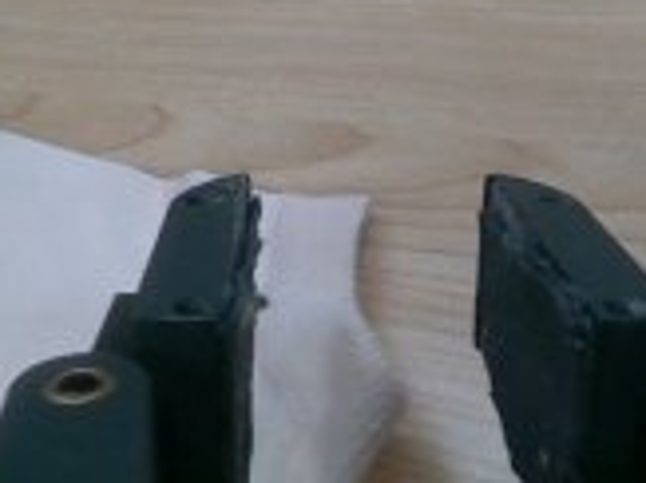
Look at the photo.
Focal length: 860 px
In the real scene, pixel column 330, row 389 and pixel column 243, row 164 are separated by 63 millimeters, point to point.
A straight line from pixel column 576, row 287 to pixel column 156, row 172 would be 131 millimeters long.
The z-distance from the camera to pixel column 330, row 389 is 142 millimeters.
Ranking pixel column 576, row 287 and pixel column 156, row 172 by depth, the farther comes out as pixel column 156, row 172.
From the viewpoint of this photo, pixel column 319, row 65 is 196 millimeters away.
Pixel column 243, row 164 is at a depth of 186 millimeters.
